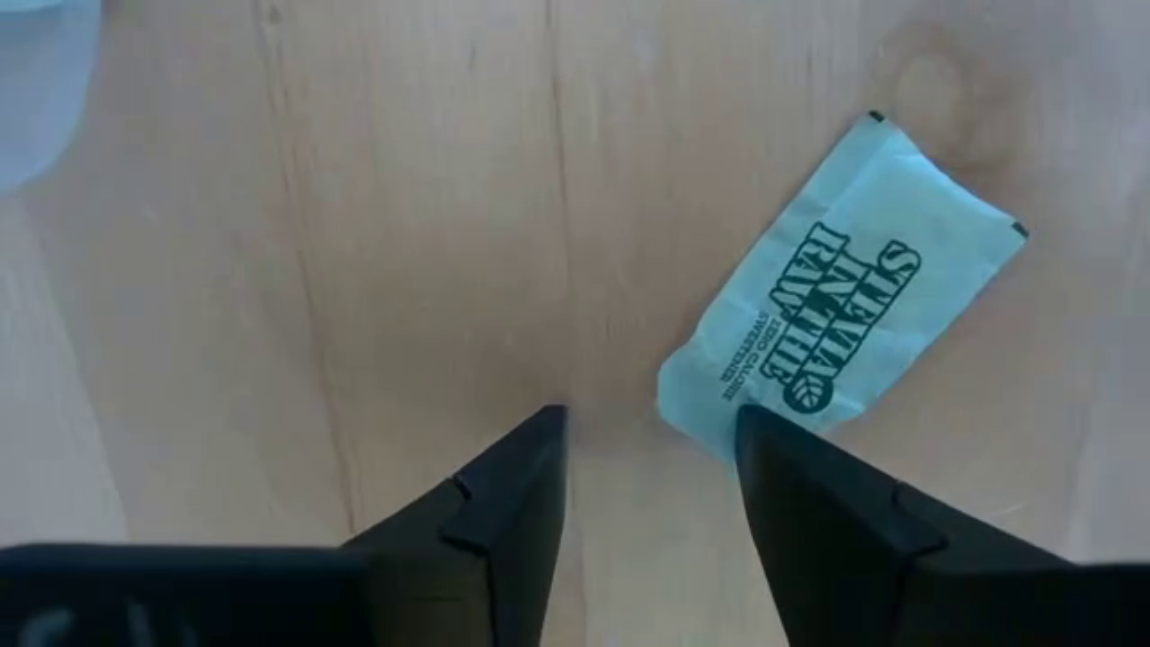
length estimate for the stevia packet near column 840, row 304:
0.059 m.
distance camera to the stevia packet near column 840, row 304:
0.097 m.
